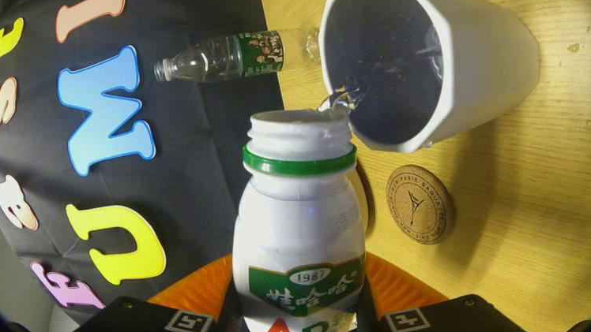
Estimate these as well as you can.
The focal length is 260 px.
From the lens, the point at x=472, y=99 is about 7.0cm away.
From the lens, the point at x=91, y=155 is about 54.7cm away.
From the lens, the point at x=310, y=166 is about 8.5cm away.
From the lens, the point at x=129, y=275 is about 61.1cm away.
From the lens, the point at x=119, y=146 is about 56.3cm away.
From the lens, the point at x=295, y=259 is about 8.8cm away.
